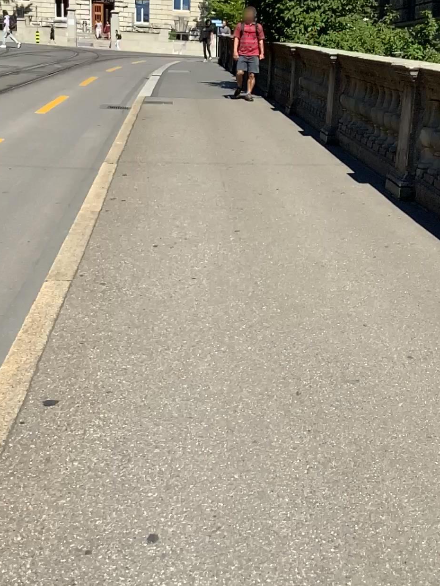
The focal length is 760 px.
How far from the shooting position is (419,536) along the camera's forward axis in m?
2.13

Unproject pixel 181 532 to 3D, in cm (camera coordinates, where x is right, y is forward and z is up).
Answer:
(-11, 215, -68)

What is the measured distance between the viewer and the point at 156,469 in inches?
96.7

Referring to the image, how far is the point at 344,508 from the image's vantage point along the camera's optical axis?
7.43 feet

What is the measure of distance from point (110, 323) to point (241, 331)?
2.04 ft

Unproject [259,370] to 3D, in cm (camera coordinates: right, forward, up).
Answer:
(17, 317, -32)

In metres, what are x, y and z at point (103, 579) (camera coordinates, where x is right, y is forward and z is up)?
(-0.30, 1.97, -0.74)

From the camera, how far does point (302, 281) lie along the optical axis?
4.19 meters

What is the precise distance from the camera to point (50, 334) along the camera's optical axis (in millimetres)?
3488

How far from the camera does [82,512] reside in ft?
7.34

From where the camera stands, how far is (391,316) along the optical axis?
12.3 ft

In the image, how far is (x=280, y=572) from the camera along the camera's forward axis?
2.00 m

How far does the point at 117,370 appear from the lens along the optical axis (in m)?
3.15
